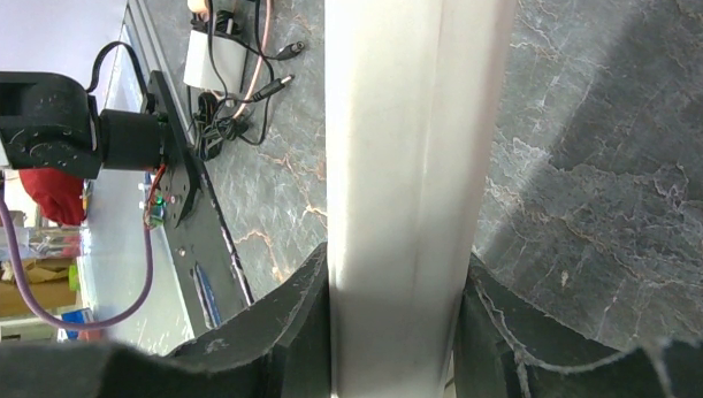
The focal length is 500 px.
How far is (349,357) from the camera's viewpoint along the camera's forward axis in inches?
4.56

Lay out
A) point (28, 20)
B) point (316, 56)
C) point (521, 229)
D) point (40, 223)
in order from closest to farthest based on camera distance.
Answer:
point (521, 229)
point (316, 56)
point (28, 20)
point (40, 223)

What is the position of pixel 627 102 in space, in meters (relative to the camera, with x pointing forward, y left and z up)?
(0.165, -0.097, 0.034)

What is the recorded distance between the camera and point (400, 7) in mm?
74

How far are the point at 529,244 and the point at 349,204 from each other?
0.13 m

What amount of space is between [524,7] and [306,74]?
17.3 centimetres

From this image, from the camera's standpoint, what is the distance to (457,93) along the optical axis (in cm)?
8.0

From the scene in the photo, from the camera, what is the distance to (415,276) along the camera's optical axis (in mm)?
102

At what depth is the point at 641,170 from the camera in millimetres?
161

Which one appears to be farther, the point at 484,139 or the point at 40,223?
the point at 40,223

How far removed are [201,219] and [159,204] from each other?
0.11m

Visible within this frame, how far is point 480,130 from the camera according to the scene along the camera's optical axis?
85mm

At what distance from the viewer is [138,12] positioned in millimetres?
700

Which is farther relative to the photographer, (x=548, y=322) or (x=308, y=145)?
(x=308, y=145)

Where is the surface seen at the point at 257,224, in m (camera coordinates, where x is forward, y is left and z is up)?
(0.396, 0.072, -0.020)

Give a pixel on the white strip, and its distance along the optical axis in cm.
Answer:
(411, 93), 8.1 cm

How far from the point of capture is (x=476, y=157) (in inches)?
3.44

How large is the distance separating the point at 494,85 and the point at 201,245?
443 millimetres
